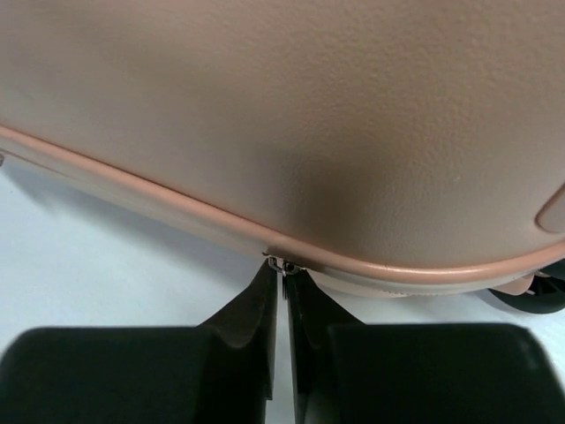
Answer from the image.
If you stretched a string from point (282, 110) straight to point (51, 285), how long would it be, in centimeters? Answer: 26.6 cm
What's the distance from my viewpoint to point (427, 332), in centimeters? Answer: 3.4 cm
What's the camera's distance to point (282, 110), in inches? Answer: 2.8 in
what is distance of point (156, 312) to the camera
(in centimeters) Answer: 23.7 cm
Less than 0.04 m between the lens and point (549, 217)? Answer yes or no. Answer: No
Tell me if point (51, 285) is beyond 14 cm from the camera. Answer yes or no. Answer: Yes
